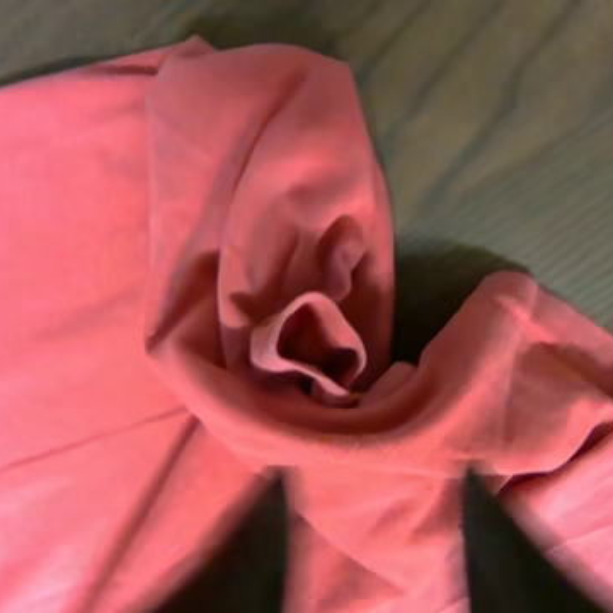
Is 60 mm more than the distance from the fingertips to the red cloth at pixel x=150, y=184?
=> No
